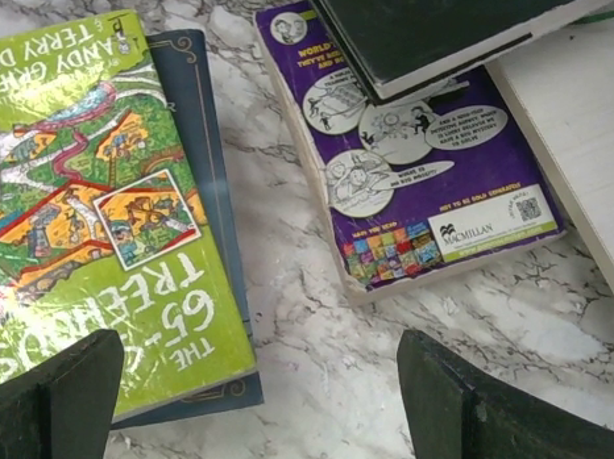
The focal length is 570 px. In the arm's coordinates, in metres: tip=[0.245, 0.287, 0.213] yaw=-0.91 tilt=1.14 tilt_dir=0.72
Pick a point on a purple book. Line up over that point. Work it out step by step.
Purple book: pixel (423, 174)
Spot straight below the gripper: (314, 387)
Offset right in the image ≈ 0.070 m
Offset up in the image ≈ 0.119 m
Image right, in the arm's axes = (cos(yaw), sin(yaw)) = (cos(-0.91), sin(-0.91)) = (0.614, -0.790)
Image up, in the arm's axes = (-sin(yaw), cos(yaw)) = (0.790, 0.614)
Move = offset right × image right + offset up × image up = 0.070 × (0.614, -0.790) + 0.119 × (0.790, 0.614) = (0.137, 0.018) m
Goal = tip + move = (0.245, 0.287) + (0.137, 0.018) = (0.382, 0.305) m
Distance to move = √(0.137² + 0.018²) = 0.138 m
Lined up before the move (within 0.02 m)? 0.138 ≥ 0.02, so no
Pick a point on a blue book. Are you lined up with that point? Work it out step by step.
Blue book: pixel (178, 53)
Spot straight below the gripper: (314, 387)
Offset right in the image ≈ -0.063 m
Offset up in the image ≈ 0.176 m
Image right, in the arm's axes = (cos(yaw), sin(yaw)) = (cos(-0.91), sin(-0.91)) = (0.614, -0.790)
Image up, in the arm's axes = (-sin(yaw), cos(yaw)) = (0.790, 0.614)
Move = offset right × image right + offset up × image up = -0.063 × (0.614, -0.790) + 0.176 × (0.790, 0.614) = (0.100, 0.158) m
Goal = tip + move = (0.245, 0.287) + (0.100, 0.158) = (0.345, 0.445) m
Distance to move = √(0.100² + 0.158²) = 0.187 m
Lined up (within 0.02 m)? 0.187 ≥ 0.02, so no
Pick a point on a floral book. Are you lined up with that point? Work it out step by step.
Floral book: pixel (62, 246)
Spot straight below the gripper: (314, 387)
Offset right in the image ≈ -0.104 m
Offset up in the image ≈ 0.057 m
Image right, in the arm's axes = (cos(yaw), sin(yaw)) = (cos(-0.91), sin(-0.91)) = (0.614, -0.790)
Image up, in the arm's axes = (-sin(yaw), cos(yaw)) = (0.790, 0.614)
Move = offset right × image right + offset up × image up = -0.104 × (0.614, -0.790) + 0.057 × (0.790, 0.614) = (-0.019, 0.117) m
Goal = tip + move = (0.245, 0.287) + (-0.019, 0.117) = (0.226, 0.404) m
Distance to move = √((-0.019)² + 0.117²) = 0.119 m
Lined up (within 0.02 m)? 0.119 ≥ 0.02, so no
